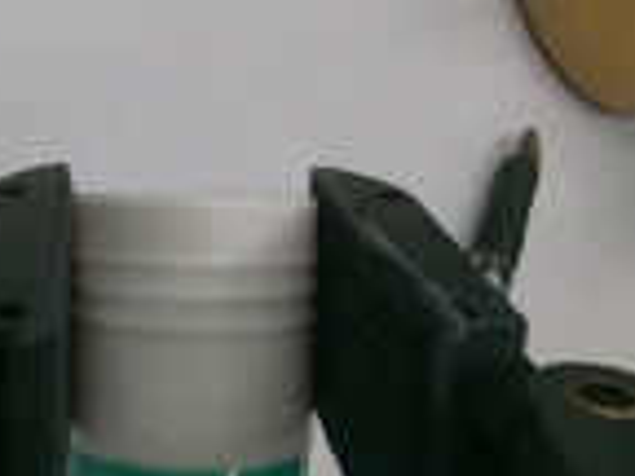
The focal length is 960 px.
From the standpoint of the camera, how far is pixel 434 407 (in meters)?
0.08

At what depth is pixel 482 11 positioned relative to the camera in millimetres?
313

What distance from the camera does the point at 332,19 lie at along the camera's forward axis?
271 millimetres

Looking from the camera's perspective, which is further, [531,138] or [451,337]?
[531,138]

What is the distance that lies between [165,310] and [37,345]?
0.02 metres

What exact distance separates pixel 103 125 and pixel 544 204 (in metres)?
0.14

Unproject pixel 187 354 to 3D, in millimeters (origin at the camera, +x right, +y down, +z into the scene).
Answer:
(-11, 10, 81)

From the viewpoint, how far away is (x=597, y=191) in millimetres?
304

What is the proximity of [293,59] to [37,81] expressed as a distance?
0.246 feet

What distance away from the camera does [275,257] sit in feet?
0.28

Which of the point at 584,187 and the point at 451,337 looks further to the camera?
the point at 584,187

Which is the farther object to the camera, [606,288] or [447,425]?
[606,288]

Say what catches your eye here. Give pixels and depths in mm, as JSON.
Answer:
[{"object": "green-labelled white glue stick", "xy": [191, 442], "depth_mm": 80}]

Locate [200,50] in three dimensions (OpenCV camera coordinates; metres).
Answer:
(-0.029, -0.047, 0.237)

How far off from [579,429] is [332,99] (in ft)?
0.63

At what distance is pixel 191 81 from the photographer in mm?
231

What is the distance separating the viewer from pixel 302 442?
0.288ft

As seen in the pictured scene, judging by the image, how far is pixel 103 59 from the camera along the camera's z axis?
217mm
